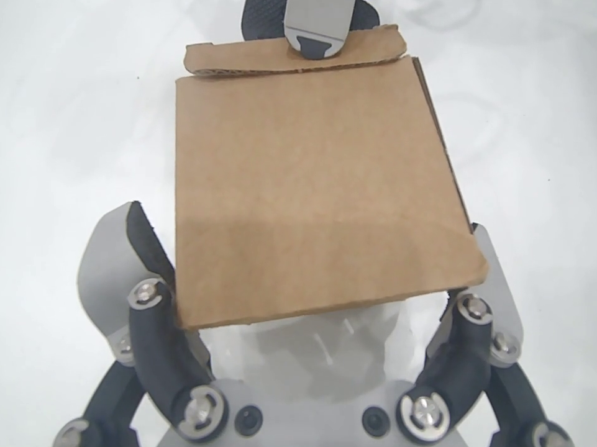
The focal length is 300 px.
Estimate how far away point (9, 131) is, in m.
0.18
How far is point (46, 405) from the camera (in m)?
0.13
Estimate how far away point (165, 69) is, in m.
0.20
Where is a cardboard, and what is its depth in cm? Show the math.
Location: (319, 196)
Edges: (175, 188), (448, 160)
Apparent size = sqrt((448 - 175)**2 + (188 - 160)**2) = 274 px
Real size ~ 8.6 cm
Depth = focal length * real size / apparent size = 300 * 8.6 / 274 = 9.4 cm
